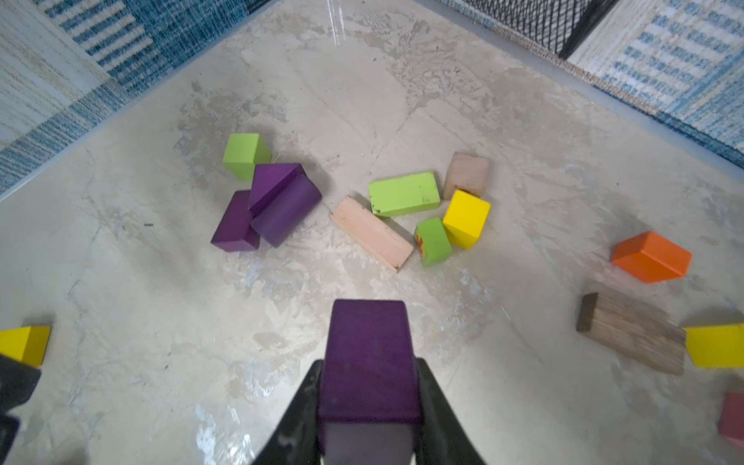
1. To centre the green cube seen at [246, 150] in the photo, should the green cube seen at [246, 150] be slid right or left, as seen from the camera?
right
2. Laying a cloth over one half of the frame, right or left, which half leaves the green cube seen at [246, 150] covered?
left
